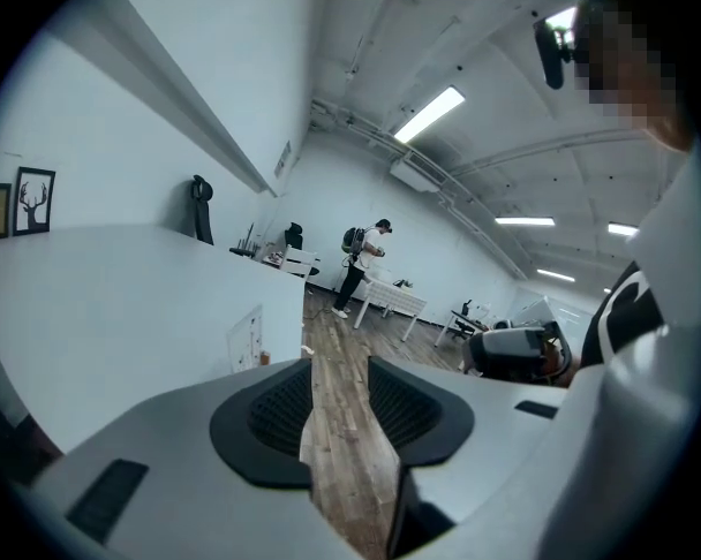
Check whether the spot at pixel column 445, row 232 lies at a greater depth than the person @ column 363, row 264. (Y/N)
Y
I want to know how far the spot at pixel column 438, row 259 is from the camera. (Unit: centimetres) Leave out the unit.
374.8
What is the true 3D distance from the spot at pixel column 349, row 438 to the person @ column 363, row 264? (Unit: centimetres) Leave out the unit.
198.9
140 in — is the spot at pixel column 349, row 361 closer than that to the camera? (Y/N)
Y
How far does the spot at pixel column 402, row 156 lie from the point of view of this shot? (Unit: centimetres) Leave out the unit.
250.8
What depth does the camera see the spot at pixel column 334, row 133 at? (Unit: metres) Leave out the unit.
2.591
